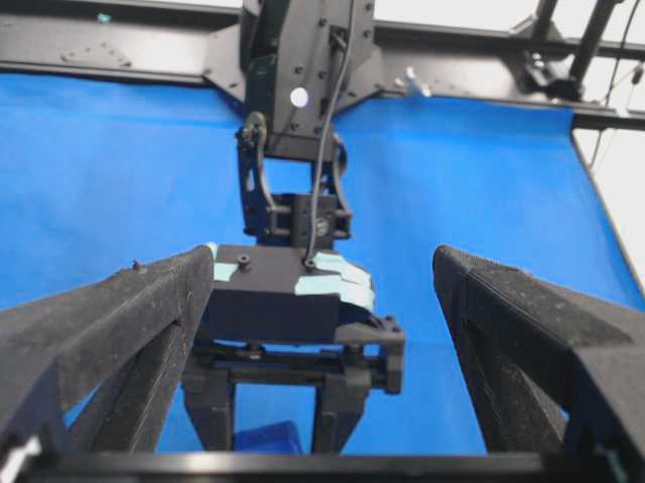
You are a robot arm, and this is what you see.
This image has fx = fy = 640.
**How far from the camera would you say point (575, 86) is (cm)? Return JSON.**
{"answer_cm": 77.4}

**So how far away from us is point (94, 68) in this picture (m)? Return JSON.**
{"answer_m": 0.701}

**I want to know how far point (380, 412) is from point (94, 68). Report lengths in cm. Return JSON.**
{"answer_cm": 48.8}

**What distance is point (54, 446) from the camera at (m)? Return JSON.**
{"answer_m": 0.090}

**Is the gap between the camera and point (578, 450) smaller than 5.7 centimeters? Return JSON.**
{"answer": false}

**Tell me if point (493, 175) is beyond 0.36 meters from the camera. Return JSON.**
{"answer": true}

